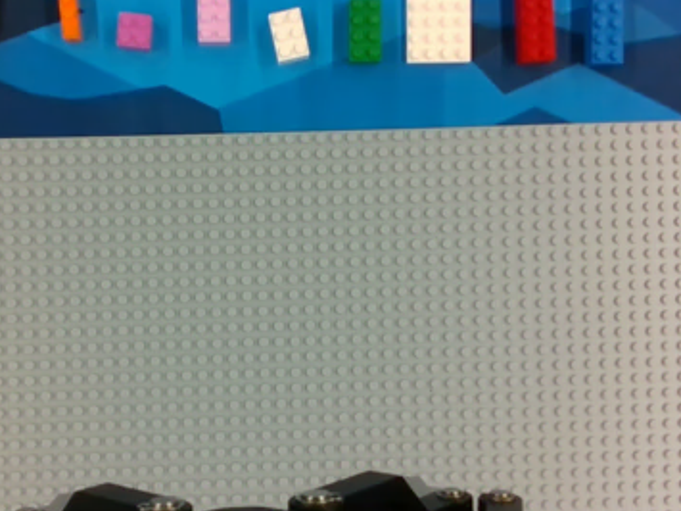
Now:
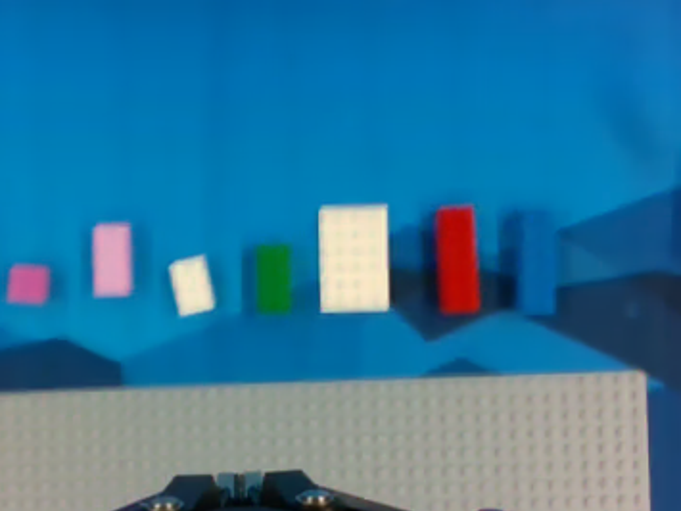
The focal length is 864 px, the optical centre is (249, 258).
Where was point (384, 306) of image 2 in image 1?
[466, 58]
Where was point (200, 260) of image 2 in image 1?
[295, 12]
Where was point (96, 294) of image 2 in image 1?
[199, 43]
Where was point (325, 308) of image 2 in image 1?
[410, 59]
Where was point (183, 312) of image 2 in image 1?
[279, 61]
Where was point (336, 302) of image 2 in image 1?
[421, 54]
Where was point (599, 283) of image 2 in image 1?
[662, 39]
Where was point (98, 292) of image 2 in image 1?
[201, 41]
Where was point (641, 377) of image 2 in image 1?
out of view
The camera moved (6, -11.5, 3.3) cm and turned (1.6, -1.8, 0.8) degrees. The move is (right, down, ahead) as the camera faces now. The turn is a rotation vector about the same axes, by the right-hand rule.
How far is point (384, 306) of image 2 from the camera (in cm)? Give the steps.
Same point in image 1: (466, 58)
Lens distortion: small
Corrected for the turn = (466, 58) rotated by (-1.6, 1.8, -0.8) degrees = (491, 79)
Parallax in y = 79 - 306 = -227 px
Pixels from centre = 79 - 258 = -179 px
Depth = (focal length * move down - pixels from centre * move ahead) / parallax = (864 * (-11.5) - (-179) * 3.3) / (-227) = (-9936 - (-590.7)) / (-227) = -9345.3 / (-227) = 41.2 cm
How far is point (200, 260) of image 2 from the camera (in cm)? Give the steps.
Same point in image 1: (295, 12)
Lens distortion: small
Corrected for the turn = (295, 12) rotated by (-1.6, 1.8, -0.8) degrees = (319, 37)
Parallax in y = 37 - 260 = -223 px
Pixels from centre = 37 - 258 = -221 px
Depth = (focal length * move down - pixels from centre * move ahead) / parallax = (864 * (-11.5) - (-221) * 3.3) / (-223) = (-9936 - (-729.3)) / (-223) = -9206.7 / (-223) = 41.3 cm
